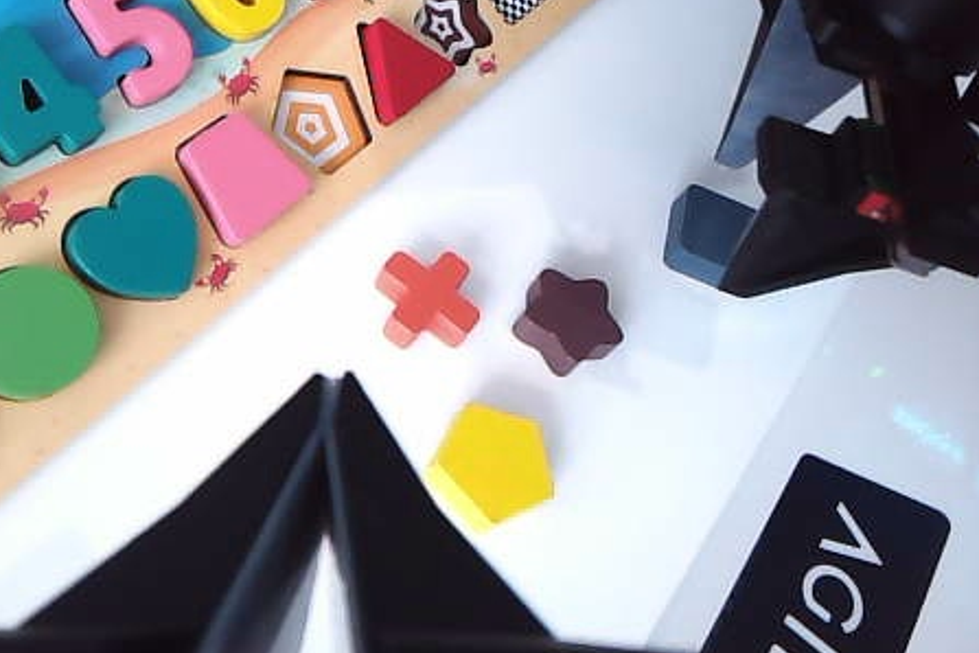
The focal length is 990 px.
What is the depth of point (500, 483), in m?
0.311
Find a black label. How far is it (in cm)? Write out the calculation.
Position in the image: (818, 619)
Opposite edges: (750, 558), (908, 637)
Size in the image = √((908 − 750)² + (637 − 558)²) = 177 px
True size ≈ 6.4 cm
Distance = focal length × true size / size in the image = 990 × 6.4 / 177 = 35.8 cm
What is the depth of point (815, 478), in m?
0.374
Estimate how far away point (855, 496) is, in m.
0.376
